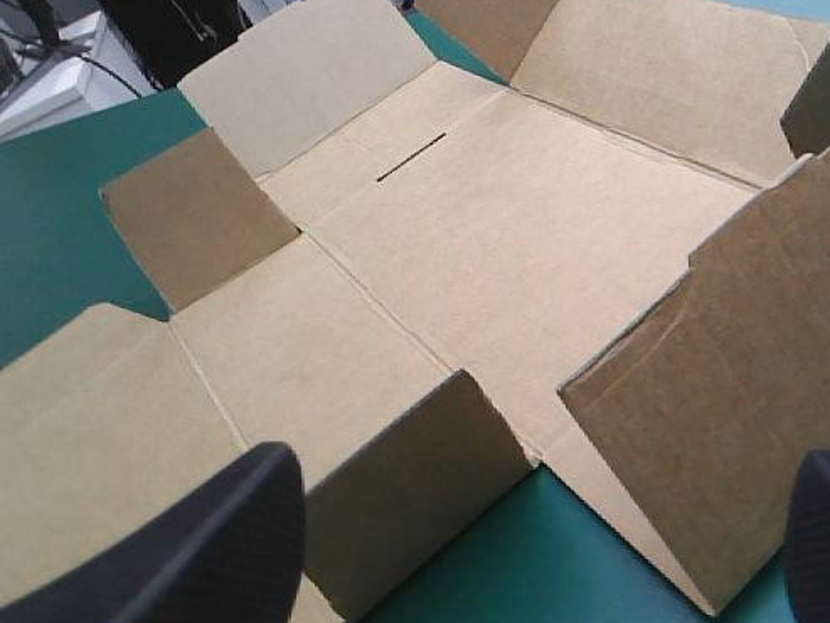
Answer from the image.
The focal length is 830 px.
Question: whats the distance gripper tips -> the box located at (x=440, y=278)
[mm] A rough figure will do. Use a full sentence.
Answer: The gap from the gripper tips to the box is around 349 mm.

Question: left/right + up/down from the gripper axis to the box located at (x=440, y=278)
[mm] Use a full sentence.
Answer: In the tool frame, pointing the fingers straight at the box located at (x=440, y=278) calls for a shift of 56 mm to the left and 88 mm down.

